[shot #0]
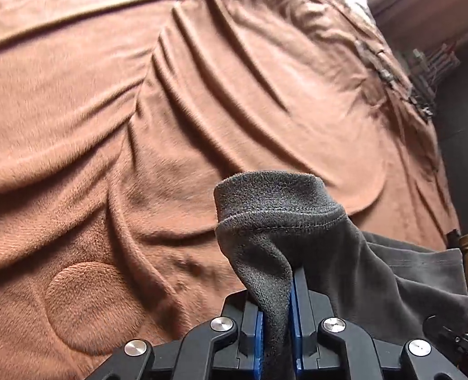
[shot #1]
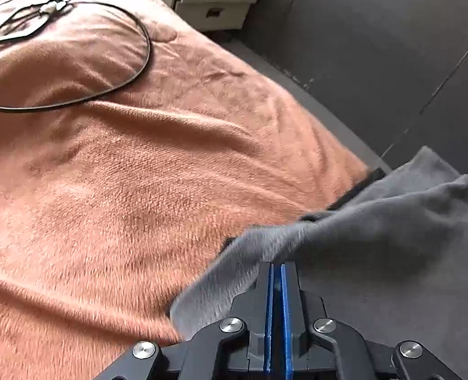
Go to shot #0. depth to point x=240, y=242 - 10.5 cm
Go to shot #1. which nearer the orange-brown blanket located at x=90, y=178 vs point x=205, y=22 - The orange-brown blanket located at x=90, y=178
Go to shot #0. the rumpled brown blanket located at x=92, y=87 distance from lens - 18.1 cm
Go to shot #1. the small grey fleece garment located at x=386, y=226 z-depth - 15.9 cm
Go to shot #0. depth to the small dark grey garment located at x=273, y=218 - 10.8 cm
